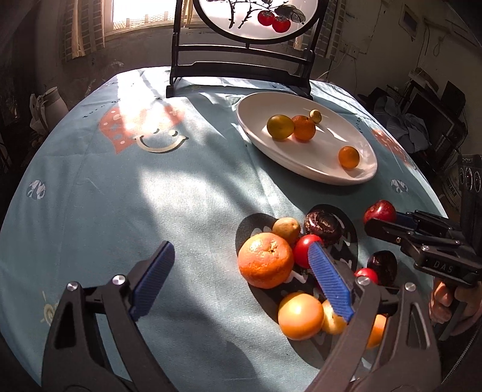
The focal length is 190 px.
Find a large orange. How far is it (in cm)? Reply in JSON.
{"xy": [265, 260], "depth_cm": 12.7}
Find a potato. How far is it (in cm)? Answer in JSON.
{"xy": [286, 229], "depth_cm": 16.3}
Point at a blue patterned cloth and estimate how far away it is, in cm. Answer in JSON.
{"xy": [120, 192], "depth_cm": 17.4}
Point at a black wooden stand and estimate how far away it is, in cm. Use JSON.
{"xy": [238, 64], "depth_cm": 38.3}
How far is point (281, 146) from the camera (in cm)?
26.5
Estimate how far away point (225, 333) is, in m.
0.114
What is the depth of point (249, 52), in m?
0.357
